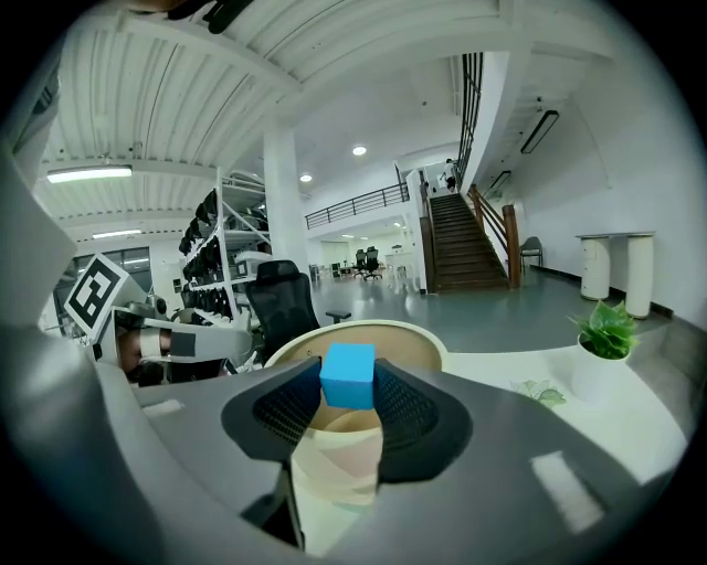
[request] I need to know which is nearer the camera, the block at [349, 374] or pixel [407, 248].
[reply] The block at [349, 374]
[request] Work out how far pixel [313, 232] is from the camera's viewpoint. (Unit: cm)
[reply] 665.4 centimeters
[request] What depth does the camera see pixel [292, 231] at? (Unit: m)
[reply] 1.425 meters
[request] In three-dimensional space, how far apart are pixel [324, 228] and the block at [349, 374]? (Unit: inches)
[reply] 266.7 inches
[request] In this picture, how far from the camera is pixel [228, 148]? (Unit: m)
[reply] 1.534 meters
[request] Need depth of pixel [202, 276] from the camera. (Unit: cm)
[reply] 148.9 centimeters
